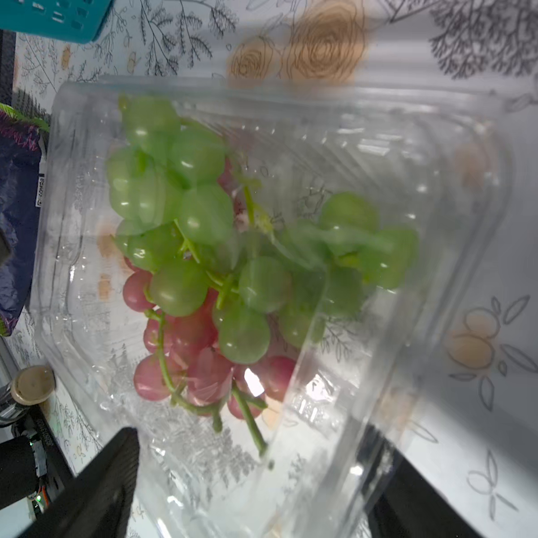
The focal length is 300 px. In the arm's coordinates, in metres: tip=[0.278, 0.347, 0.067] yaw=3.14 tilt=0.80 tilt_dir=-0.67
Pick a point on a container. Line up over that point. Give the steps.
Container: pixel (211, 475)
Spot straight below the gripper: (318, 392)
Gap right in the image ≈ -0.073 m
Gap up in the image ≈ -0.067 m
Image right, in the arm's axes = (cos(yaw), sin(yaw)) = (cos(3.14), sin(3.14)) = (-1.000, 0.002)
Image up, in the arm's axes = (-sin(yaw), cos(yaw)) = (-0.002, -1.000)
Move = gap right × image right + gap up × image up = -0.073 × (-1.000, 0.002) + (-0.067) × (-0.002, -1.000) = (0.073, 0.067) m
Target = tip + move = (0.278, 0.347) + (0.073, 0.067) = (0.351, 0.414) m
Length of the move = √(0.073² + 0.067²) = 0.099 m
Lined up before the move (within 0.02 m)? 0.099 ≥ 0.02, so no
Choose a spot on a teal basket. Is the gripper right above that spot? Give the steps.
Teal basket: pixel (62, 19)
Spot straight below the gripper: (318, 392)
Gap right in the image ≈ -0.196 m
Gap up in the image ≈ 0.232 m
Image right, in the arm's axes = (cos(yaw), sin(yaw)) = (cos(3.14), sin(3.14)) = (-1.000, 0.002)
Image up, in the arm's axes = (-sin(yaw), cos(yaw)) = (-0.002, -1.000)
Move = gap right × image right + gap up × image up = -0.196 × (-1.000, 0.002) + 0.232 × (-0.002, -1.000) = (0.196, -0.232) m
Target = tip + move = (0.278, 0.347) + (0.196, -0.232) = (0.474, 0.115) m
Length of the move = √(0.196² + (-0.232)²) = 0.304 m
Lined up (within 0.02 m)? 0.304 ≥ 0.02, so no
